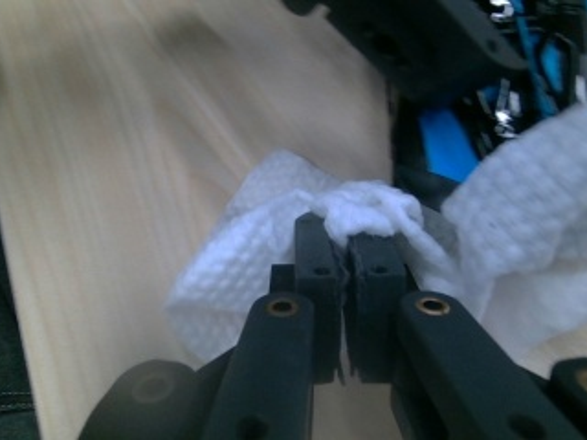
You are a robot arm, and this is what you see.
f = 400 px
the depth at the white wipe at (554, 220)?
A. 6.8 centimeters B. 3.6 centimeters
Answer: A
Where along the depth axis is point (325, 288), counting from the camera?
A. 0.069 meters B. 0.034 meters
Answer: A
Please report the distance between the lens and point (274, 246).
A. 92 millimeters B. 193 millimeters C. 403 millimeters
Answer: A
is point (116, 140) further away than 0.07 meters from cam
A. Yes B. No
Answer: A
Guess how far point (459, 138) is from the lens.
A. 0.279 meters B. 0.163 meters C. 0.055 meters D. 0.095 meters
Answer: D
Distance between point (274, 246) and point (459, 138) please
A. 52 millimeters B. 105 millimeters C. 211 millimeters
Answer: A
